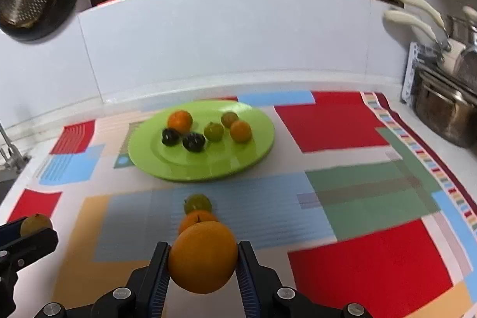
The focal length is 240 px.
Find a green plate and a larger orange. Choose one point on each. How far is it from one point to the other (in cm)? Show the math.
Green plate: at (224, 157), depth: about 31.9 cm
Larger orange: at (202, 259), depth: about 9.9 cm
Gap across the image: about 7.3 cm
Depth gap = 31.9 - 9.9 = 22.0 cm
Total distance = sqrt(gap across the image^2 + depth gap^2) = sqrt(7.3^2 + 22.0^2) = 23.2 cm
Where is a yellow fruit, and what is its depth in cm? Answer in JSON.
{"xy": [39, 221], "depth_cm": 13.6}
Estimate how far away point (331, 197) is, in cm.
25.1
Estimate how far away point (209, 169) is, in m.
0.29
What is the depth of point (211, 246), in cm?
10.2
